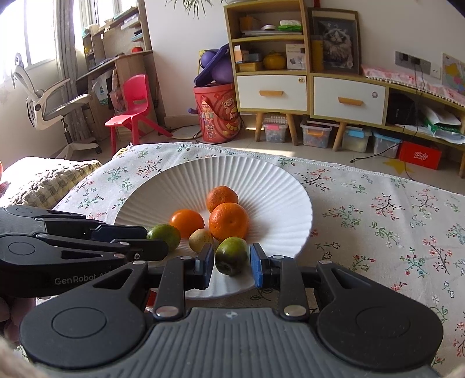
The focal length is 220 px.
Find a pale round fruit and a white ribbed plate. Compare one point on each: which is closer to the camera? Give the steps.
Pale round fruit: at (200, 236), depth ~ 20.0 cm
White ribbed plate: at (276, 203), depth ~ 22.9 cm
Compare the depths: 20.0 < 22.9
Answer: pale round fruit
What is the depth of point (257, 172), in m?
0.268
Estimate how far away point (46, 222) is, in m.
0.121
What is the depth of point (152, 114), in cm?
147.4
